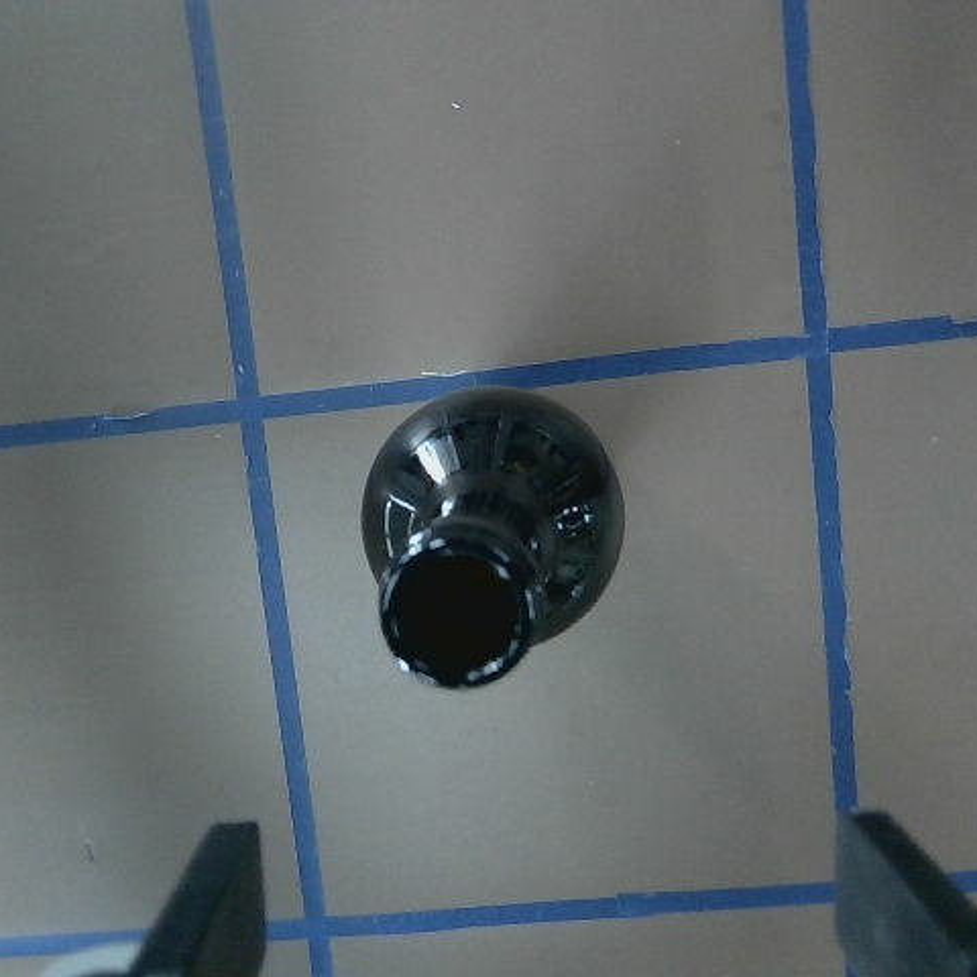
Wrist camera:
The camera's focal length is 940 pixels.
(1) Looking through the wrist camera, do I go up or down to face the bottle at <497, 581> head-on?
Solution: up
